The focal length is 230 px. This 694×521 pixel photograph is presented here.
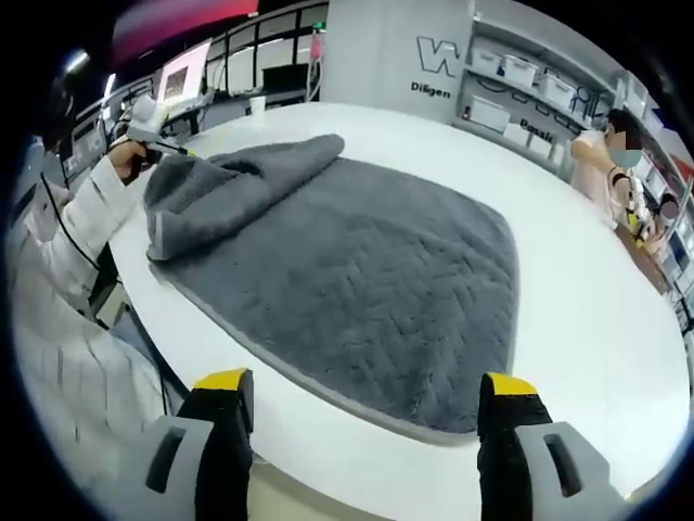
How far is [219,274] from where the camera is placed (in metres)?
0.180

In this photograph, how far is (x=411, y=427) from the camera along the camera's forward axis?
0.112m

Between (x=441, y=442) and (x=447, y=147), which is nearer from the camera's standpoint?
(x=441, y=442)

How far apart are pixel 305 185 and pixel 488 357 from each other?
0.965ft

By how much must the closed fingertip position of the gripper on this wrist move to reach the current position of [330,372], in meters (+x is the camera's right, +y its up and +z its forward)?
(-0.030, -0.011, 0.007)

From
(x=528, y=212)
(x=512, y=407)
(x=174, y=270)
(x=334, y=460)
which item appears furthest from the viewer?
(x=528, y=212)

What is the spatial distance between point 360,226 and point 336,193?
0.075m

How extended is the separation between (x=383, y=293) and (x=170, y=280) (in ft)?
0.676

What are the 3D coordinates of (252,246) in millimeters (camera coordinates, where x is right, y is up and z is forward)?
(-105, 21, 206)

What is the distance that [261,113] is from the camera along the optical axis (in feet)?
2.472

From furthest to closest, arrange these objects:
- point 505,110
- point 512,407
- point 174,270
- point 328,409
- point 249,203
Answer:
point 505,110 > point 249,203 > point 174,270 > point 328,409 > point 512,407

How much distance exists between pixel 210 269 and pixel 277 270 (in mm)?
69

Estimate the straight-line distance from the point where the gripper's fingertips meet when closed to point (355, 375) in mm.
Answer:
20

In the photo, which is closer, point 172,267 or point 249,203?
point 172,267

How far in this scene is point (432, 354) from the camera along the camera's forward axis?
0.475ft

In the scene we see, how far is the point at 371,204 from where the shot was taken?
0.271 m

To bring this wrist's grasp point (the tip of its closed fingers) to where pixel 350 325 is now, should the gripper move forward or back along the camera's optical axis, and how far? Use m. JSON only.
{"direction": "forward", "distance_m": 0.032}

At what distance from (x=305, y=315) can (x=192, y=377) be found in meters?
0.101

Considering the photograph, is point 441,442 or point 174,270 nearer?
point 441,442

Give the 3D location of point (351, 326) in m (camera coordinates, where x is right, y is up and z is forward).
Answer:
(-0.005, -0.041, 0.159)

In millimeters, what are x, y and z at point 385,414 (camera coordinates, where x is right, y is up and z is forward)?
(16, -88, 118)

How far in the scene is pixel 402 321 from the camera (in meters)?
0.164

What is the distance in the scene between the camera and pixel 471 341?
153mm

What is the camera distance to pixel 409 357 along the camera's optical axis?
0.144m

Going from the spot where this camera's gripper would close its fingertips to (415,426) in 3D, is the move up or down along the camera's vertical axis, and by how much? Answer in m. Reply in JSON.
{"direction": "down", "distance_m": 0.040}

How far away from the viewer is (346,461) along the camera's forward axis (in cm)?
9.8

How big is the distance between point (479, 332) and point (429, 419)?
81 millimetres
